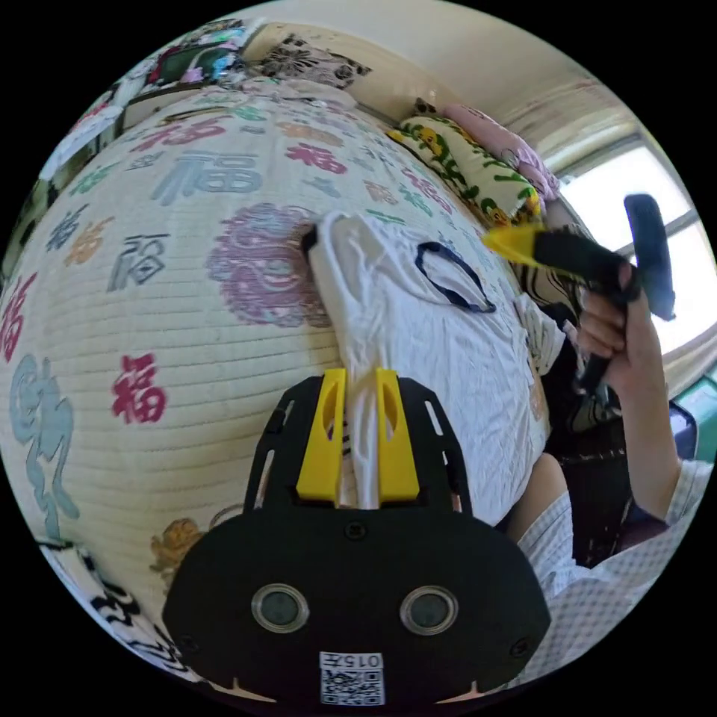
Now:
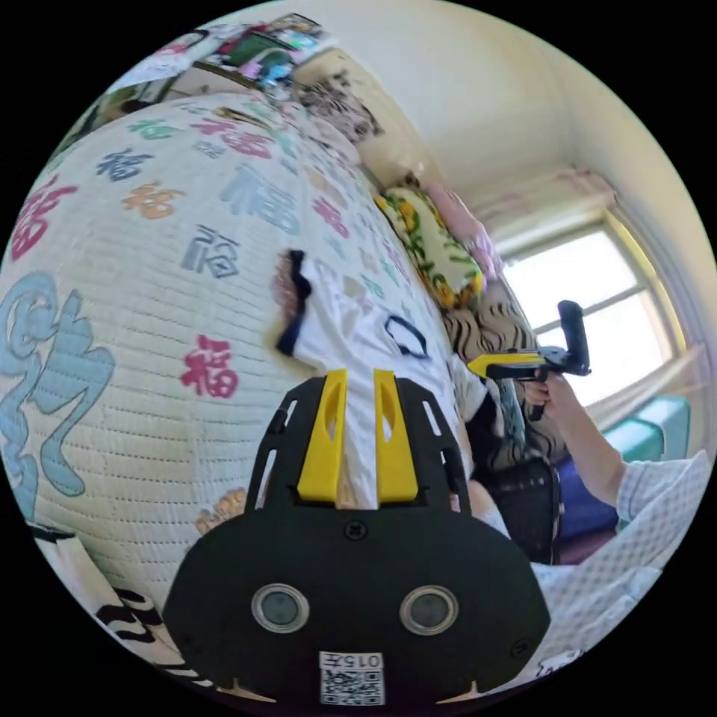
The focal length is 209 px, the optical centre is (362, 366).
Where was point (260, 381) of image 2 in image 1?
[192, 391]
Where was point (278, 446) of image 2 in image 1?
on the gripper
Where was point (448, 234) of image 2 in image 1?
[484, 152]
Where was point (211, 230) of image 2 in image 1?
[137, 236]
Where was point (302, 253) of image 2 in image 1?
[262, 207]
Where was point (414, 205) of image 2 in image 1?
[435, 129]
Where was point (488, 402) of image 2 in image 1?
[567, 350]
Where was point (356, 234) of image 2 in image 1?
[358, 167]
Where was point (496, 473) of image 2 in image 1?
[576, 436]
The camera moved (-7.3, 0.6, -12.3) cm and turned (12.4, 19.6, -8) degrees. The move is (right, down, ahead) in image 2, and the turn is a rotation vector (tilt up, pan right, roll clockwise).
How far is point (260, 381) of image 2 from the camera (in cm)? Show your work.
Same point in image 1: (192, 391)
Lens distortion: too large to triangulate
Estimated depth ~ 20.0 cm
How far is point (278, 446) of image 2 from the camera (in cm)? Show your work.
Same point in image 1: it moves with the camera, so can't triangulate
Estimated depth ~ 7.4 cm
